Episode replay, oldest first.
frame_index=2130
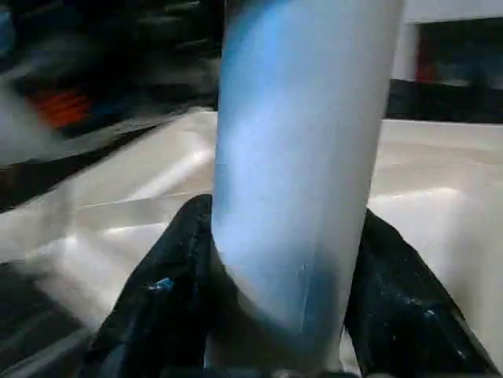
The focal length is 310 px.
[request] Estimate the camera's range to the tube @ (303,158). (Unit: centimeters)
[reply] 6.2 cm
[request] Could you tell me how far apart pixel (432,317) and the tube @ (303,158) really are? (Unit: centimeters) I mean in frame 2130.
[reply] 4.1 cm
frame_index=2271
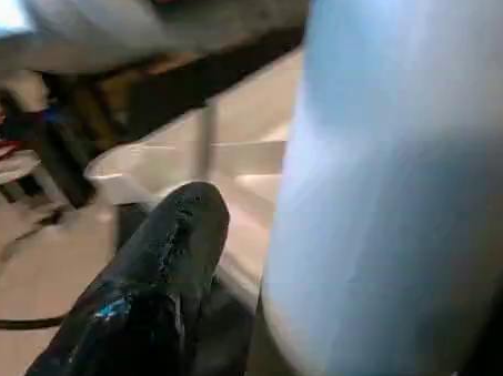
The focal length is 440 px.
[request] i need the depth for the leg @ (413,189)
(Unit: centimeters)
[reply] 5.6 cm
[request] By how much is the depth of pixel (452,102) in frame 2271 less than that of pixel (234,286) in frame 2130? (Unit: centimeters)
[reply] 2.3 cm
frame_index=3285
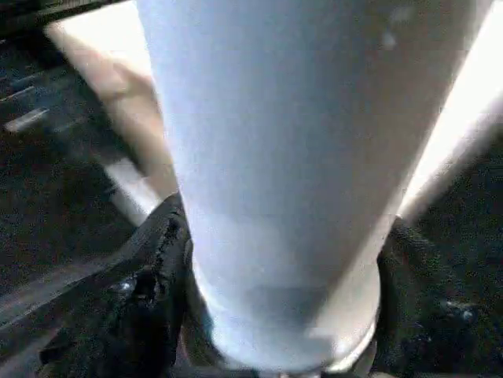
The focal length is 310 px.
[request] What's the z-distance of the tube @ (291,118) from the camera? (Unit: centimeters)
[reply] 4.1 cm
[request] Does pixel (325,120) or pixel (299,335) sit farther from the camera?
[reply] pixel (299,335)
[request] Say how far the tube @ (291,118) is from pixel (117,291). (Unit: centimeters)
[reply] 5.0 cm
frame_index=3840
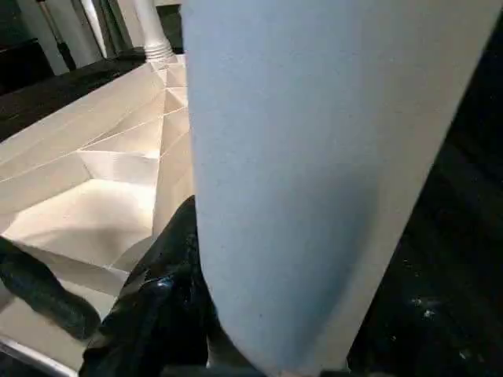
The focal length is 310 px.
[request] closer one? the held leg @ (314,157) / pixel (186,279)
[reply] the held leg @ (314,157)
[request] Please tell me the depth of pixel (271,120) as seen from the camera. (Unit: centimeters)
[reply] 4.6 cm
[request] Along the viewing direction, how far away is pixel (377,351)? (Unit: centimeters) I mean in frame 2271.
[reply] 6.7 cm
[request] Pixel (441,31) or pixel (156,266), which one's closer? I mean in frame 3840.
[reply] pixel (441,31)
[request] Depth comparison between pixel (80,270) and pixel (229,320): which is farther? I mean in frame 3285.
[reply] pixel (80,270)
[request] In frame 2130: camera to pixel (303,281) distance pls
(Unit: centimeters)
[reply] 7.0 cm
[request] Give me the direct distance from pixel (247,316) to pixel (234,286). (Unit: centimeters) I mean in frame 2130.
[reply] 0.8 cm
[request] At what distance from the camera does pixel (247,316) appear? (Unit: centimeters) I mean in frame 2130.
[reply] 7.5 cm
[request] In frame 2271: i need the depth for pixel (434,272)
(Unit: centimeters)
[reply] 6.1 cm
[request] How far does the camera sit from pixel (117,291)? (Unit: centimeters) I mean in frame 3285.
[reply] 6.3 cm
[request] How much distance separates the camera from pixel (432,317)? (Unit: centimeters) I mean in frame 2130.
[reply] 6.0 cm
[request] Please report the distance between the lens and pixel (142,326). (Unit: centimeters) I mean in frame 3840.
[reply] 5.8 cm
